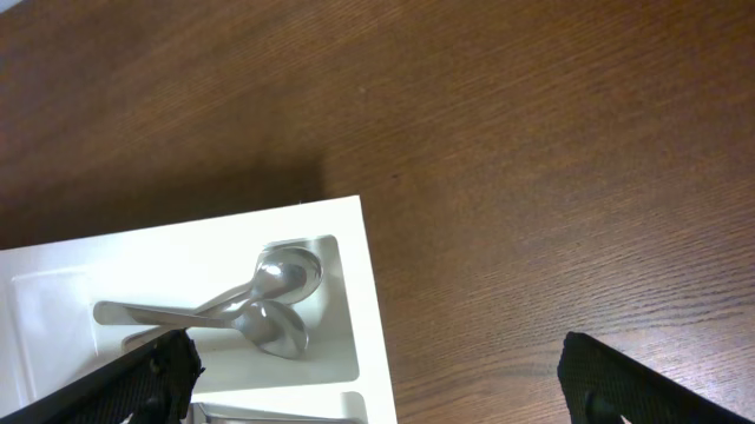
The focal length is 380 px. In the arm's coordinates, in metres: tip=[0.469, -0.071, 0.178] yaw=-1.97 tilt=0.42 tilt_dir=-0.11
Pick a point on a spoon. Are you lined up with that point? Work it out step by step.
Spoon: pixel (268, 323)
Where the gripper would land: (408, 252)
Gap right in the picture ~ -0.100 m
Gap up in the picture ~ -0.051 m
Picture right, in the arm's axes = (cos(yaw), sin(yaw)) = (cos(-1.97), sin(-1.97)) = (-0.389, -0.921)
Picture up, in the arm's axes = (-sin(yaw), cos(yaw)) = (0.921, -0.389)
Move = gap right * picture right + gap up * picture up = -0.100 * (-0.389, -0.921) + (-0.051) * (0.921, -0.389) = (-0.008, 0.112) m
New position = tip + move = (0.469, -0.071) + (-0.008, 0.112) = (0.461, 0.041) m
Length of the move = sqrt((-0.008)**2 + 0.112**2) = 0.112 m
Lined up (within 0.02 m)? 0.112 >= 0.02, so no
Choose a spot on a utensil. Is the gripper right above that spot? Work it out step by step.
Utensil: pixel (287, 278)
Where the gripper would land: (408, 252)
Gap right in the picture ~ -0.085 m
Gap up in the picture ~ -0.017 m
Picture right, in the arm's axes = (cos(yaw), sin(yaw)) = (cos(-1.97), sin(-1.97)) = (-0.389, -0.921)
Picture up, in the arm's axes = (-sin(yaw), cos(yaw)) = (0.921, -0.389)
Move = gap right * picture right + gap up * picture up = -0.085 * (-0.389, -0.921) + (-0.017) * (0.921, -0.389) = (0.017, 0.085) m
New position = tip + move = (0.469, -0.071) + (0.017, 0.085) = (0.486, 0.014) m
Length of the move = sqrt(0.017**2 + 0.085**2) = 0.087 m
Lined up (within 0.02 m)? 0.087 >= 0.02, so no
